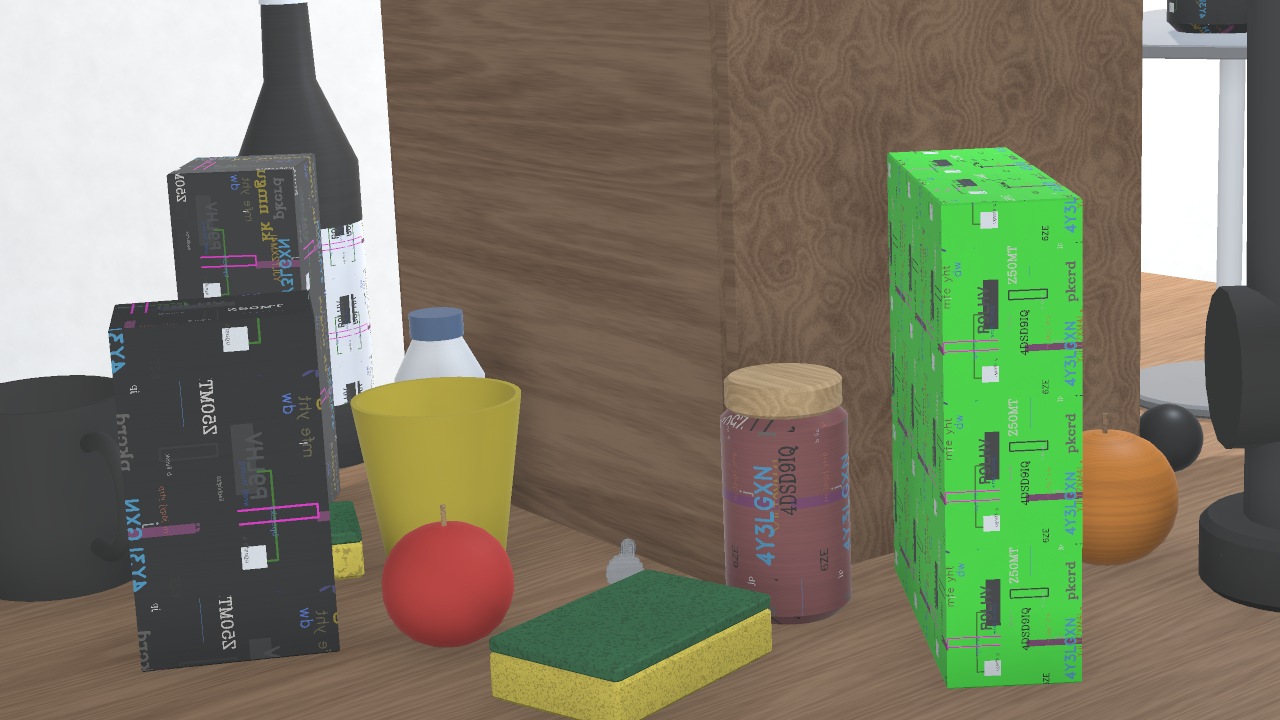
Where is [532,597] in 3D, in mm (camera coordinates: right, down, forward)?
(-54, 119, 1105)

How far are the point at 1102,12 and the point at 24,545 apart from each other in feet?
2.071

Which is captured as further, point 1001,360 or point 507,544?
point 507,544

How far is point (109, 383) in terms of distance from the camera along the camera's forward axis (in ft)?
3.876

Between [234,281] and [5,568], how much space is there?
0.656 ft

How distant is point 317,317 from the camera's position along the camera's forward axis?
1.256m

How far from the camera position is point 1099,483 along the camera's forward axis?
3.550ft

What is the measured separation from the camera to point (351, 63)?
3884 mm

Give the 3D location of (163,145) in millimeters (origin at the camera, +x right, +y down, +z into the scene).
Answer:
(-858, -386, 3955)

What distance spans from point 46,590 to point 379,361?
2.878m

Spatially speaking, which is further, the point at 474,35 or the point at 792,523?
the point at 474,35

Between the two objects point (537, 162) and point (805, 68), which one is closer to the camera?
point (805, 68)

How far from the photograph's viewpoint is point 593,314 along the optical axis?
45.77 inches

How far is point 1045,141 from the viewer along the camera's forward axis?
116.7 cm

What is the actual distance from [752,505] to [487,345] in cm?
27.5

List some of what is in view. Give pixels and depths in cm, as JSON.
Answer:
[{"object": "jar", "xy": [787, 489], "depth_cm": 102.8}]

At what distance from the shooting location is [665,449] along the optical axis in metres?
1.128

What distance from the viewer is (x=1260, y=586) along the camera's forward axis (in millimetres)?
1035
